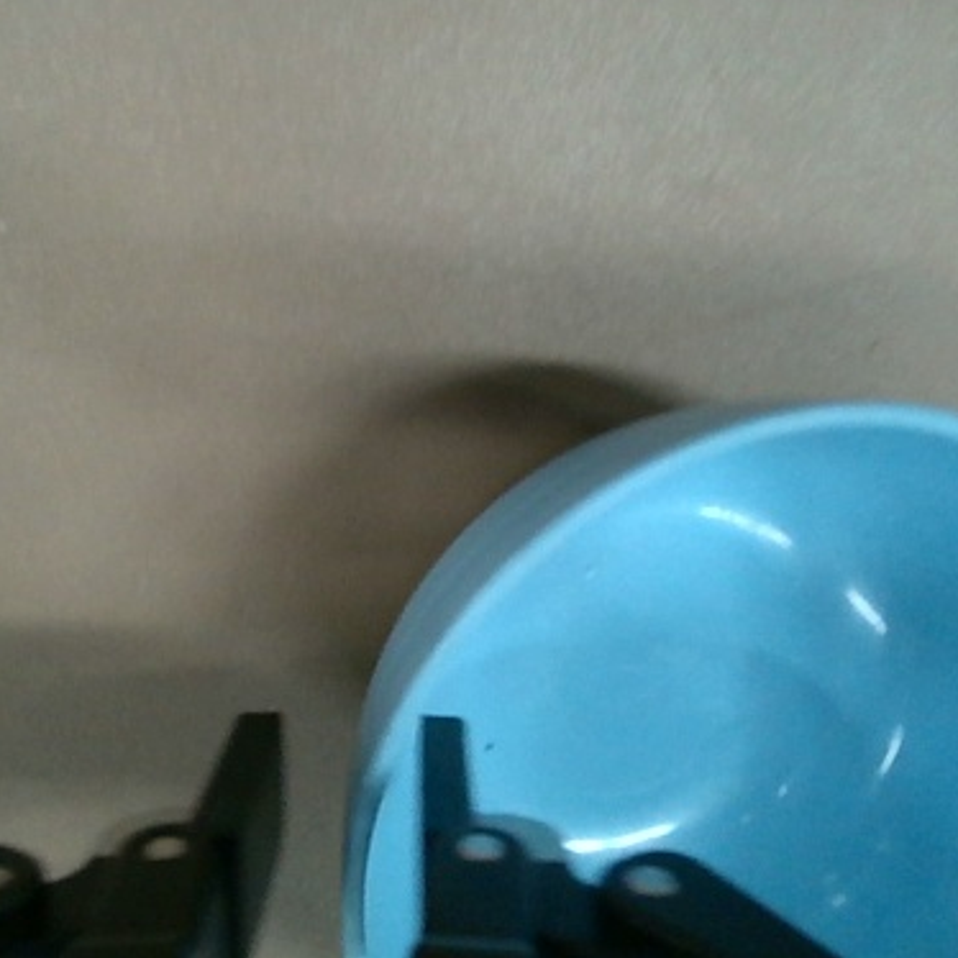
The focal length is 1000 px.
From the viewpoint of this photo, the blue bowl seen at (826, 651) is 18.6 centimeters away.
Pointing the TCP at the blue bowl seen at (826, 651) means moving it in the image up.
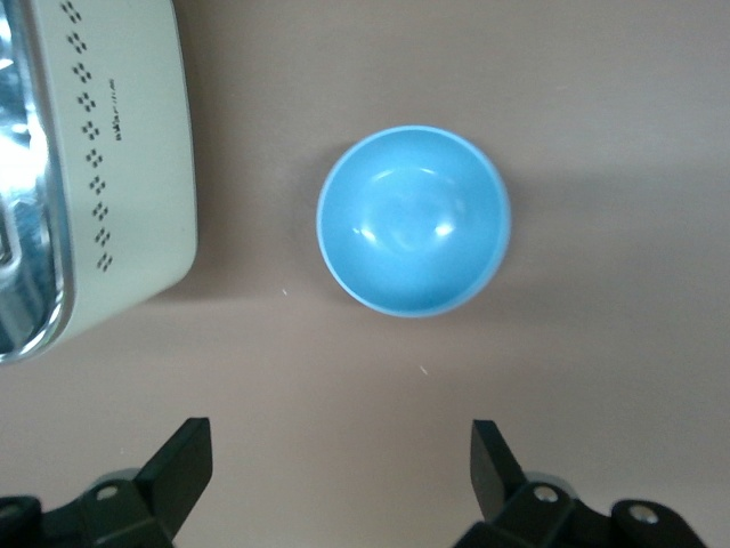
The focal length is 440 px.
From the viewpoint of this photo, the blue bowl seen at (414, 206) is 33.3 centimeters away.
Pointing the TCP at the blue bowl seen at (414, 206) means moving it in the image up.
